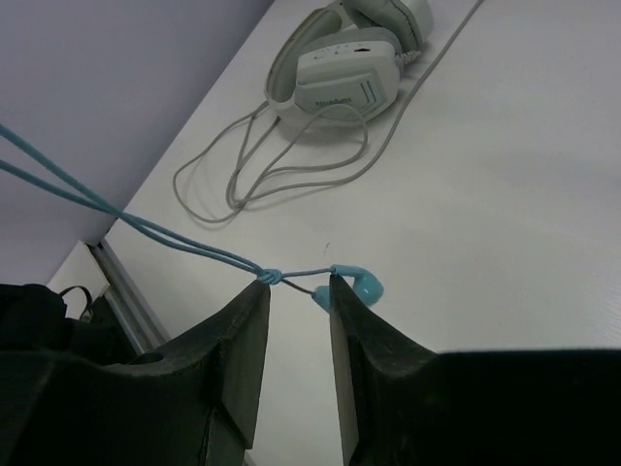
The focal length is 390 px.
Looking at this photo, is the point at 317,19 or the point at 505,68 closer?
the point at 505,68

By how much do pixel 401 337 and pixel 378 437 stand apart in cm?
3.3

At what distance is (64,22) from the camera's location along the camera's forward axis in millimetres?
571

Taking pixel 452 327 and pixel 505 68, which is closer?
pixel 452 327

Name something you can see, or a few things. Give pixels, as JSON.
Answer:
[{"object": "small knot", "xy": [269, 277]}, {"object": "blue plug", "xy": [361, 283]}, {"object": "cable", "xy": [147, 226]}]

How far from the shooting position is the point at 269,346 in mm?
364

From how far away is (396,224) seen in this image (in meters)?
0.343

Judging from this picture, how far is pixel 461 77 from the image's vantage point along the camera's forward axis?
37.3 centimetres

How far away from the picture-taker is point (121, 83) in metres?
0.648

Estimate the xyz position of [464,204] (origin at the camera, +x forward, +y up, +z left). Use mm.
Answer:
(314, 26, -125)

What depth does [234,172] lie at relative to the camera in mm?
512

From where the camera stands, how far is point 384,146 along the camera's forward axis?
38.8 centimetres

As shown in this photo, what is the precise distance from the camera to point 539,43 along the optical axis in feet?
1.116

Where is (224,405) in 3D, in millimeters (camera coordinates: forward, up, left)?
(75, -33, 17)

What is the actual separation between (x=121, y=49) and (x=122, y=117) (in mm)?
111

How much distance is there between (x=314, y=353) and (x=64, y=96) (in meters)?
0.581

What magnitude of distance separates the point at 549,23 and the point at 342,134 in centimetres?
21.7
